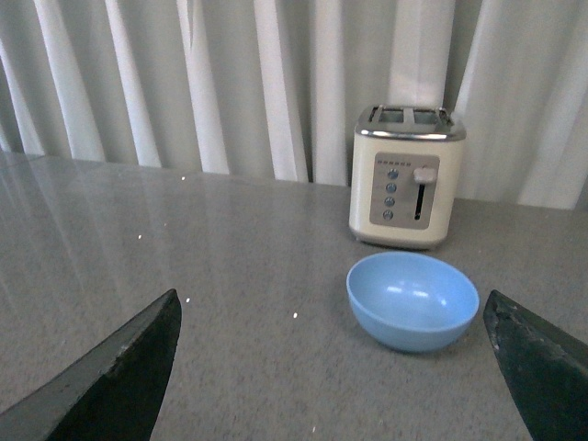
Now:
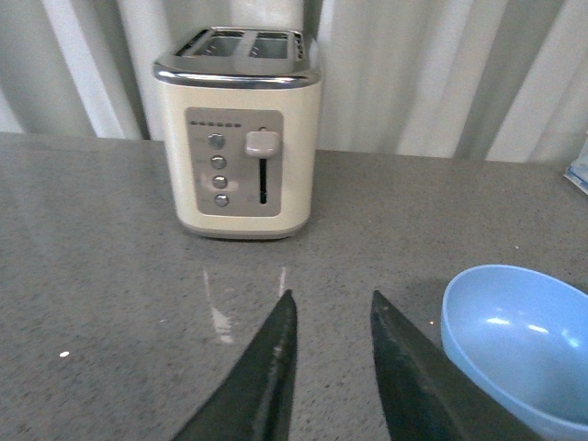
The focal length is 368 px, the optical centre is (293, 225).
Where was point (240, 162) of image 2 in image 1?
[405, 189]
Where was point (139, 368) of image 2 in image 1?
[338, 306]
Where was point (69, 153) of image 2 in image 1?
[260, 189]
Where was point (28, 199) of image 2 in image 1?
[243, 213]
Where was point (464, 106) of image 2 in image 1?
[584, 165]
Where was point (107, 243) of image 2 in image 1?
[301, 241]
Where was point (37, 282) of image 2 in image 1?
[264, 257]
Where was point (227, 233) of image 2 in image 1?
[386, 240]
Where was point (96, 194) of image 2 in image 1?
[285, 214]
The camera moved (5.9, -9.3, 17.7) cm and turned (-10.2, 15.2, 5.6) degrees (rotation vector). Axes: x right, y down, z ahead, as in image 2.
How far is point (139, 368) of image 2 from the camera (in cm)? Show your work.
In image 1: (338, 306)
Lens distortion: small
With the camera's turn undone = (338, 306) rotated by (10.2, -15.2, -5.6) degrees = (244, 239)
Parallax in y = 239 - 368 = -129 px
Pixels from centre = 239 - 225 = 14 px
Depth = (focal length · move down - pixels from centre · move ahead) / parallax = (368 · (-9.3) - 14 · 17.7) / (-129) = (-3422.4 - 247.8) / (-129) = -3670.2 / (-129) = 28.5 cm
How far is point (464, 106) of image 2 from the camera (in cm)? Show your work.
In image 1: (584, 165)
Lens distortion: small
With the camera's turn undone = (584, 165) rotated by (10.2, -15.2, -5.6) degrees = (451, 88)
Parallax in y = 88 - 106 = -18 px
Pixels from centre = 88 - 225 = -137 px
Depth = (focal length · move down - pixels from centre · move ahead) / parallax = (368 · (-9.3) - (-137) · 17.7) / (-18) = (-3422.4 - (-2424.9)) / (-18) = -997.5 / (-18) = 55.4 cm
